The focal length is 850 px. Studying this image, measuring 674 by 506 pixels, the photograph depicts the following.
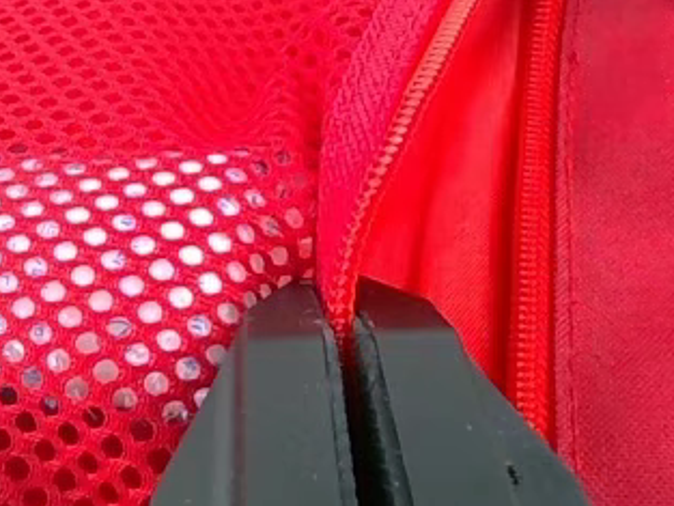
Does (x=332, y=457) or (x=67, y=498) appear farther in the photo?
(x=67, y=498)

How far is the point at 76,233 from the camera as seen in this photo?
0.10 m

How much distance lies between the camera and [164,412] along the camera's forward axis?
9.0 centimetres

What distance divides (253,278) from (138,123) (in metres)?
0.03

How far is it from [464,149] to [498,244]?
0.01 metres

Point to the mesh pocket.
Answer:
(100, 95)

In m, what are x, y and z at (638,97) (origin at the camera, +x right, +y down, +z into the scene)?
(0.046, -0.024, 0.134)

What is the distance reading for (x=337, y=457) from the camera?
6.5 cm

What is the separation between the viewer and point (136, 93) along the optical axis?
121 mm

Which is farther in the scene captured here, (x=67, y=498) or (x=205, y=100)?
(x=205, y=100)

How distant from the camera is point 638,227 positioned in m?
0.12

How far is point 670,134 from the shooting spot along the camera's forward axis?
5.18 inches

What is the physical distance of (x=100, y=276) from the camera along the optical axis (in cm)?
9.8

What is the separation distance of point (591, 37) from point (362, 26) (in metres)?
0.04

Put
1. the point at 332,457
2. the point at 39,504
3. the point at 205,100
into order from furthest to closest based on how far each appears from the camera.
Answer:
the point at 205,100, the point at 39,504, the point at 332,457

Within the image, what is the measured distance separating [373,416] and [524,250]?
0.157 ft

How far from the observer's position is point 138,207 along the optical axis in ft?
0.34

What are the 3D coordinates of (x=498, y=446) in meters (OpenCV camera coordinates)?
(0.012, 0.015, 0.066)
